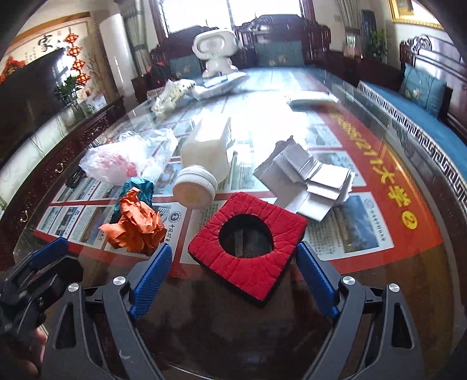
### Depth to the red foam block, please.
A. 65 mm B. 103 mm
B.

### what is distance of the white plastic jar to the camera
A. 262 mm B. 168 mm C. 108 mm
B.

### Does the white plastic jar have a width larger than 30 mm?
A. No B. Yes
B.

